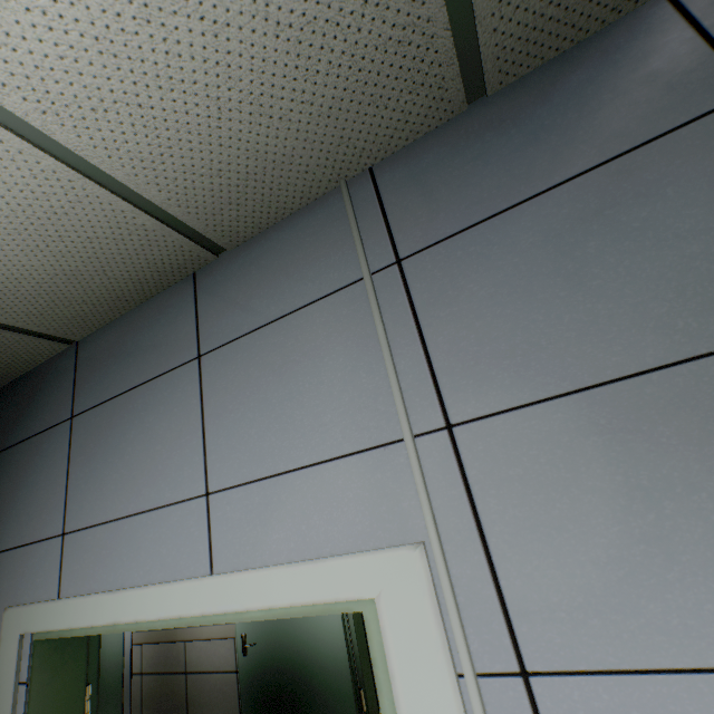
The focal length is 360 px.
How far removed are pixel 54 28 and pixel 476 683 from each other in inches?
61.0

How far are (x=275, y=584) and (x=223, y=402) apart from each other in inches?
22.6

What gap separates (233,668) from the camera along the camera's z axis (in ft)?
14.7

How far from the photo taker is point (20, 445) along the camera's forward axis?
1.77m

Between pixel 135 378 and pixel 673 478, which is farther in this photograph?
pixel 135 378

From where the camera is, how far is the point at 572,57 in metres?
0.94

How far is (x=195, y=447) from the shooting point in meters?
1.23

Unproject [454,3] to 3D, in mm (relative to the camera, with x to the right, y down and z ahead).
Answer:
(223, -808, 817)

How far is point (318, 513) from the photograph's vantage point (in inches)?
38.0

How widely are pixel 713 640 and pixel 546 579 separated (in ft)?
0.81

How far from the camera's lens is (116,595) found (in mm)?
1217

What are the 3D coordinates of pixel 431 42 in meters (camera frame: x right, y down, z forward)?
(0.18, -0.76, 0.87)

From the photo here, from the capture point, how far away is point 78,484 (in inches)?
58.4

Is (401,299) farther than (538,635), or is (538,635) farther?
(401,299)

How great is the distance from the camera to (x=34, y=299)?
55.6 inches

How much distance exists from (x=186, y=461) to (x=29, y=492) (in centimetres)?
104

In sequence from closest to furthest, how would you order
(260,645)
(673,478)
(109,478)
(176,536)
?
(673,478)
(176,536)
(109,478)
(260,645)

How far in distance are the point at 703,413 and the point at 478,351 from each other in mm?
422

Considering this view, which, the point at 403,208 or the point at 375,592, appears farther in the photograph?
the point at 403,208

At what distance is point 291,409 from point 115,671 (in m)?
7.10

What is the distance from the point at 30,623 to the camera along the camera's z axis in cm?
139

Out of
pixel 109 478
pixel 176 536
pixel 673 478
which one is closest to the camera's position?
pixel 673 478

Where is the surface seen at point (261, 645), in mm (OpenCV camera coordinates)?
(-1114, 3367, 4168)
